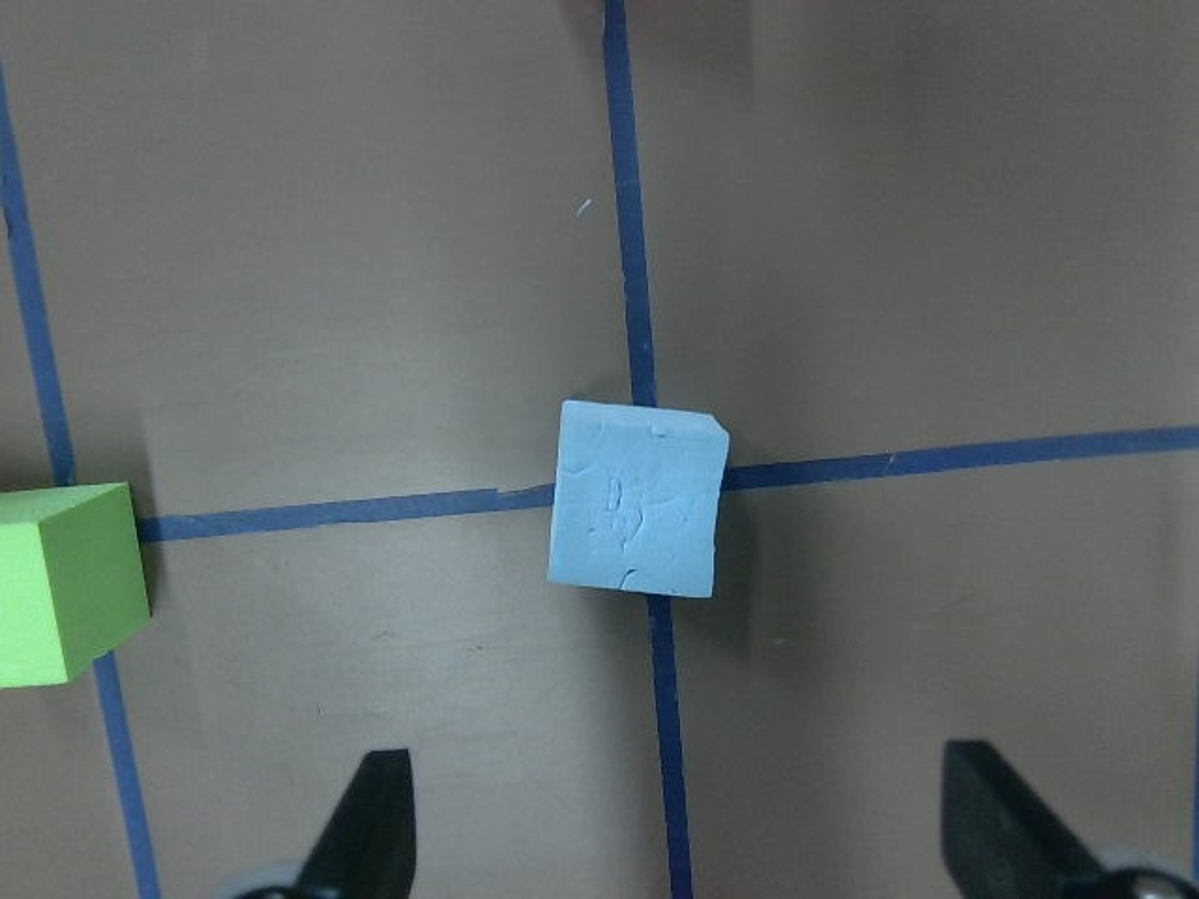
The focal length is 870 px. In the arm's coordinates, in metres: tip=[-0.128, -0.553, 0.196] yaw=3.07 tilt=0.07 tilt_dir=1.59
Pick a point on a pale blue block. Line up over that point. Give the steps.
Pale blue block: pixel (639, 469)
Where the gripper would land: (636, 536)
Gap right in the picture ~ 0.002 m
Gap up in the picture ~ 0.025 m
Picture right, in the arm's axes = (cos(yaw), sin(yaw)) = (cos(3.07), sin(3.07)) = (-0.997, 0.072)
Picture up, in the arm's axes = (-sin(yaw), cos(yaw)) = (-0.072, -0.997)
Move = gap right * picture right + gap up * picture up = 0.002 * (-0.997, 0.072) + 0.025 * (-0.072, -0.997) = (-0.004, -0.025) m
Target = tip + move = (-0.128, -0.553) + (-0.004, -0.025) = (-0.132, -0.578) m
Length of the move = sqrt((-0.004)**2 + (-0.025)**2) = 0.025 m
Lined up before moving (within 0.02 m)? 0.025 >= 0.02, so no
